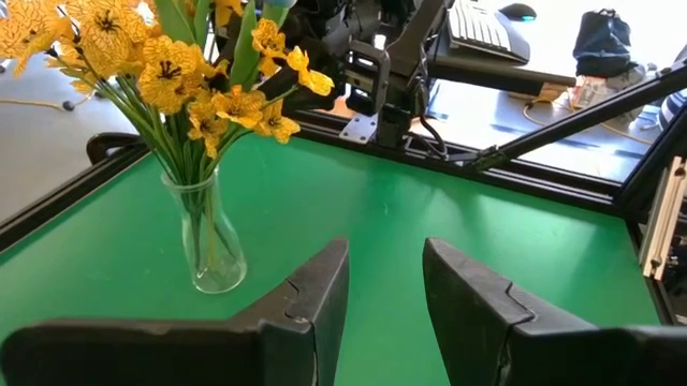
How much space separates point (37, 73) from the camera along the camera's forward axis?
9.576ft

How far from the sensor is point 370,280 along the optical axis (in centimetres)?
40.6

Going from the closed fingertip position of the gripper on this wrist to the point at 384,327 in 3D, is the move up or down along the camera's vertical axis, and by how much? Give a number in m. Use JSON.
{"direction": "down", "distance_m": 0.117}

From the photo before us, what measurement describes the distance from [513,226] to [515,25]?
826mm

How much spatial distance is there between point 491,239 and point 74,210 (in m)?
0.56

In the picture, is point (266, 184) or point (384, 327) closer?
point (384, 327)

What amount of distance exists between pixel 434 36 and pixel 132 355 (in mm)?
535

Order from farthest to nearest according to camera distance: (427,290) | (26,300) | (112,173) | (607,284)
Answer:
(112,173) → (607,284) → (26,300) → (427,290)

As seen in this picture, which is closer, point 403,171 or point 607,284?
point 607,284

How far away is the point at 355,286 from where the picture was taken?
39.8cm

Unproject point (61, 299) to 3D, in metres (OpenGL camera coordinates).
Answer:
(-0.298, -0.107, -0.360)

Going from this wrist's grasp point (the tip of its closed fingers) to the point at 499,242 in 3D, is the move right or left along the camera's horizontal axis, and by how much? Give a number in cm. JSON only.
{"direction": "right", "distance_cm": 19.5}

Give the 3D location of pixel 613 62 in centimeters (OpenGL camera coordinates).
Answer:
(193.5, 97.6, -249.7)

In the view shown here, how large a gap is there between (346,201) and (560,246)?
0.985ft

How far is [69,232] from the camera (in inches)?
17.06

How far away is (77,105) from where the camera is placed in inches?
100.99

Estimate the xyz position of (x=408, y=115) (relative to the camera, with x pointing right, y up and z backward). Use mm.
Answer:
(97, 129, -548)

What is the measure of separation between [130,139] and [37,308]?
29.0 cm

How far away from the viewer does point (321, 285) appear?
0.07 metres

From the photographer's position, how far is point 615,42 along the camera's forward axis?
250.4 cm

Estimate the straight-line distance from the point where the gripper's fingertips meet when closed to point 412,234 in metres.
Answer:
0.37

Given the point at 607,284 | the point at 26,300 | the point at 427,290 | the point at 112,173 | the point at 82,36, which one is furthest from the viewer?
the point at 112,173

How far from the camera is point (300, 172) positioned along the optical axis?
55.6 centimetres

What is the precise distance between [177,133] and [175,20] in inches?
2.99

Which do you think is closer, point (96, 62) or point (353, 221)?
point (96, 62)

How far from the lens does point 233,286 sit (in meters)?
0.39

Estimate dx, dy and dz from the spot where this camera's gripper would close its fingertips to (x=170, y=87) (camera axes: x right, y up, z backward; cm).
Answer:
(-11.8, 8.6, -10.1)
